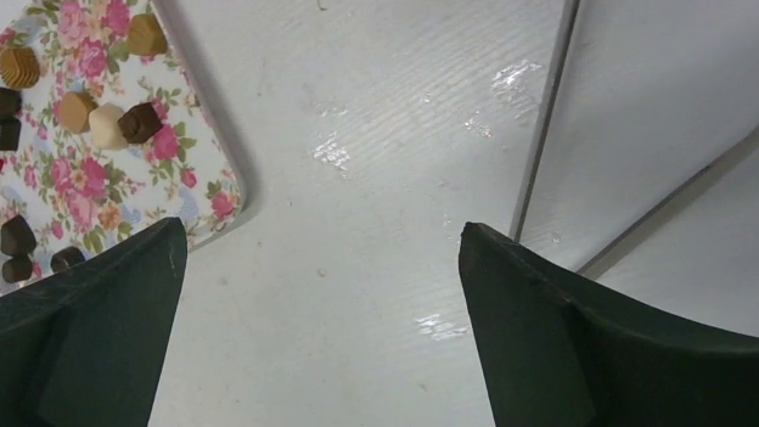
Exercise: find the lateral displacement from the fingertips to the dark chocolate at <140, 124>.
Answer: That's 0.123 metres left.
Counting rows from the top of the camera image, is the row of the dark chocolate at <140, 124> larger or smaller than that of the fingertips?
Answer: The row number is smaller for the dark chocolate at <140, 124>.
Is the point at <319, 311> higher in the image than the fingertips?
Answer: No.
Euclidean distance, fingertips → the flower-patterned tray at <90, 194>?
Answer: I'd put it at 0.312 metres.
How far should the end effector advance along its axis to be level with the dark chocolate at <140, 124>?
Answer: Approx. 0.163 metres.
